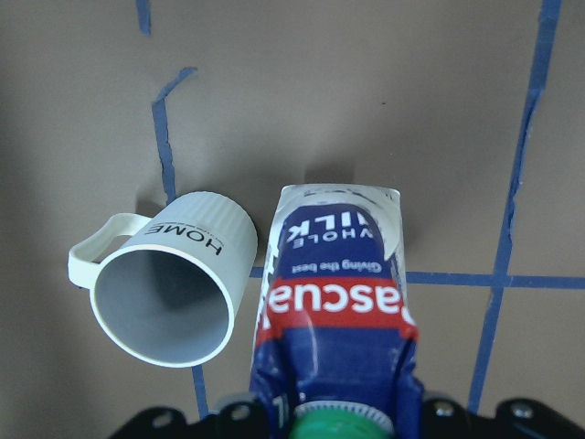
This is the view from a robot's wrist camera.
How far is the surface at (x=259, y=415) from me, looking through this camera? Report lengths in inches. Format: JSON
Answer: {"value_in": 4.2}
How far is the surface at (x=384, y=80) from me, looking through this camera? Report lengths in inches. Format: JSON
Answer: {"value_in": 10.5}
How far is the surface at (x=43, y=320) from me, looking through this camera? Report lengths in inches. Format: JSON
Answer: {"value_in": 14.8}
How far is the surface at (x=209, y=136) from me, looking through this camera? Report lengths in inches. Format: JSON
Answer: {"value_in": 11.5}
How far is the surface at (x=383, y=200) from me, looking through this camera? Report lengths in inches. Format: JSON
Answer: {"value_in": 8.9}
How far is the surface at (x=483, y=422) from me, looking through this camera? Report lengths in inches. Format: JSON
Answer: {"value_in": 4.1}
